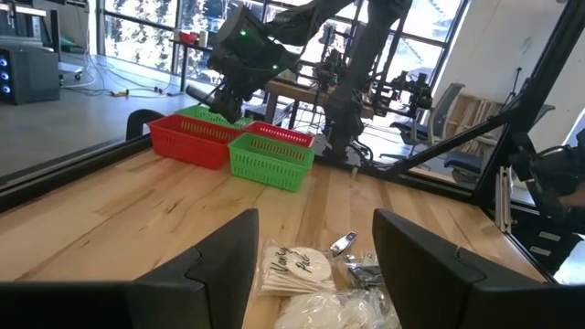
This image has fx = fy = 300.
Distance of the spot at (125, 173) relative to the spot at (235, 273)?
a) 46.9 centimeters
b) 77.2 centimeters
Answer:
a
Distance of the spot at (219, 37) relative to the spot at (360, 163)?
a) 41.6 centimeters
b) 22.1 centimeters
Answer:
a
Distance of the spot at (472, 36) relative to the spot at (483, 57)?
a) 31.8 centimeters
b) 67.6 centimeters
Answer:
a
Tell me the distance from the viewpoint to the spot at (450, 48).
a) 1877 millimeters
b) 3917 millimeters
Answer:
b
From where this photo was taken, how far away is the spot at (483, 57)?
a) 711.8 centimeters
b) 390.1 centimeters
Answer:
b
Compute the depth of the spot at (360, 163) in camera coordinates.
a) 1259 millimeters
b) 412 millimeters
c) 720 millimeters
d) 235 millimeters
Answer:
c
